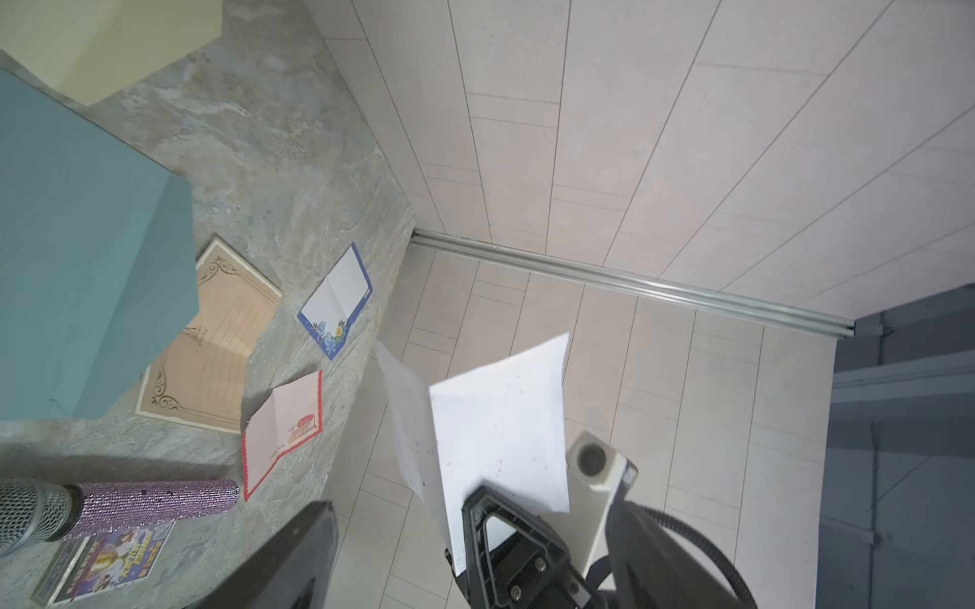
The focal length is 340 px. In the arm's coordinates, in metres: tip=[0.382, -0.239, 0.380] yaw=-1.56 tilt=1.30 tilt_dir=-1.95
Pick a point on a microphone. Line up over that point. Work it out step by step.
Microphone: pixel (79, 506)
Spot straight below the gripper: left of the picture
Error right in the picture ~ -0.042 m (measured parallel to the ground, though from here the point appears right of the landing spot)
Error up in the picture ~ -0.198 m
Picture right, in the arm's axes = (cos(yaw), sin(yaw)) = (cos(-1.56), sin(-1.56)) = (0.011, -1.000)
Picture up, in the arm's axes = (-sin(yaw), cos(yaw)) = (1.000, 0.011)
Move = error right * picture right + error up * picture up = -0.042 * (0.011, -1.000) + (-0.198) * (1.000, 0.011) = (-0.198, 0.040) m
New position = tip + move = (0.382, -0.239) + (-0.198, 0.040) = (0.184, -0.199) m
Distance to move = sqrt((-0.198)**2 + 0.040**2) = 0.202 m
Lined up before moving (within 0.02 m)? 0.202 >= 0.02, so no
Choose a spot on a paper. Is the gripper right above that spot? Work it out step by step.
Paper: pixel (194, 379)
Spot straight below the gripper: left of the picture
Error right in the picture ~ 0.082 m
Error up in the picture ~ -0.211 m
Picture right, in the arm's axes = (cos(yaw), sin(yaw)) = (cos(-1.56), sin(-1.56)) = (0.011, -1.000)
Picture up, in the arm's axes = (-sin(yaw), cos(yaw)) = (1.000, 0.011)
Move = error right * picture right + error up * picture up = 0.082 * (0.011, -1.000) + (-0.211) * (1.000, 0.011) = (-0.210, -0.084) m
New position = tip + move = (0.382, -0.239) + (-0.210, -0.084) = (0.172, -0.323) m
Distance to move = sqrt((-0.210)**2 + (-0.084)**2) = 0.226 m
Lined up (within 0.02 m)? 0.226 >= 0.02, so no
